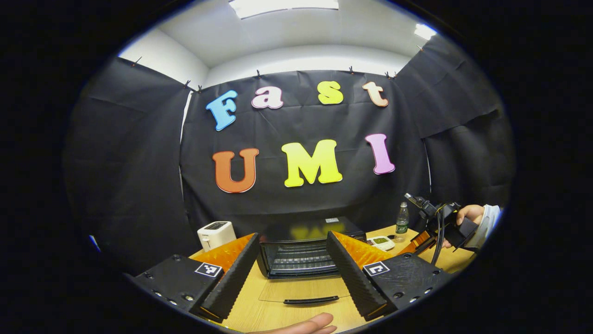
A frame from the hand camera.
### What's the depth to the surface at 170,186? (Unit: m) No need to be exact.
about 0.65 m

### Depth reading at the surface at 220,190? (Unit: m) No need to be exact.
about 0.81 m

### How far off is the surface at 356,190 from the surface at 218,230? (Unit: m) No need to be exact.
about 0.75 m

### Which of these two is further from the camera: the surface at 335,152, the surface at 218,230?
the surface at 335,152

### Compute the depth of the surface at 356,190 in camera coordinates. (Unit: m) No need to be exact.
about 0.80 m

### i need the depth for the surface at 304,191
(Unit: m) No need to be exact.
about 0.82 m

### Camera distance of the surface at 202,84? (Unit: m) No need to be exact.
about 0.94 m

